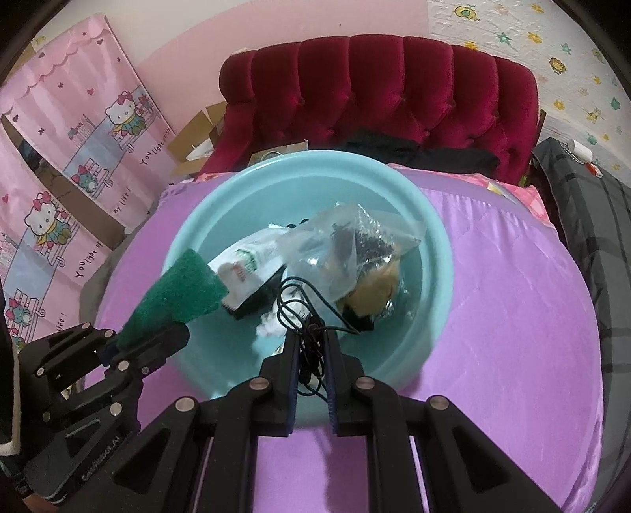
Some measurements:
Input: Next, the distance between the spot at pixel (x=196, y=461) and the spot at pixel (x=195, y=302). (Unit: centimeters) Answer in JSON.
Output: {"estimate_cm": 9.4}
Input: Give a pixel on the purple tabletop, and its distance along the optical axis in centimeters. Answer in JSON.
Output: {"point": [512, 335], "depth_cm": 19.3}
